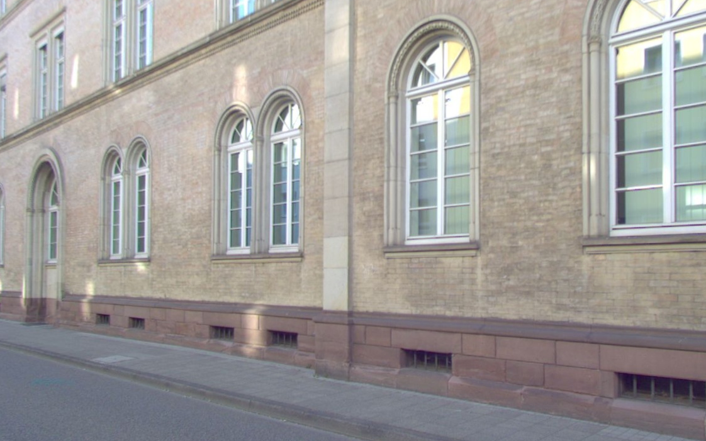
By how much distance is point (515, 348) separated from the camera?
6.77 metres

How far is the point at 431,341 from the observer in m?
7.62

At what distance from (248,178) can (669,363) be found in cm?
839

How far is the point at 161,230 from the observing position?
45.0 ft

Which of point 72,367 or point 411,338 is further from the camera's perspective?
point 72,367

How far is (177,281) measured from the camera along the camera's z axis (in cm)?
1309

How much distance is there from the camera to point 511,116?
712 centimetres

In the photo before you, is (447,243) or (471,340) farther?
(447,243)

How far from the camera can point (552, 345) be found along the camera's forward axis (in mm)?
6445

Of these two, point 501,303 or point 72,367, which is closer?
point 501,303

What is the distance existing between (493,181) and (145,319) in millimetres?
9317

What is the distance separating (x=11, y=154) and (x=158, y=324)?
11.7 m

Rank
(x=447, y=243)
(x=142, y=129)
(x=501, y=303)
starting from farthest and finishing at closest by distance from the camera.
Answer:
(x=142, y=129) → (x=447, y=243) → (x=501, y=303)

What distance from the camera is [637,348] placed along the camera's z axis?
5.79 metres

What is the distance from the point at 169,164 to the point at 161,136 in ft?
2.40

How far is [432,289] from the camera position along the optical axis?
7.78 metres

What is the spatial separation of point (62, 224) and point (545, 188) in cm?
1499

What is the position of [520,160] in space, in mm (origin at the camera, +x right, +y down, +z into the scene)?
(1871, -653, 6988)

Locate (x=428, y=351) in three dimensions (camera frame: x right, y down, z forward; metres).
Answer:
(0.94, 1.58, 7.66)

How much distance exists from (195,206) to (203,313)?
6.98 ft

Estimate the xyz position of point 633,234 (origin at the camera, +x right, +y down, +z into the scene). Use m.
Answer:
(2.82, 0.13, 6.19)

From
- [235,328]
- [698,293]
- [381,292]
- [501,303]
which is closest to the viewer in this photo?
[698,293]

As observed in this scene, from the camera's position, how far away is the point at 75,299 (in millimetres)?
16938
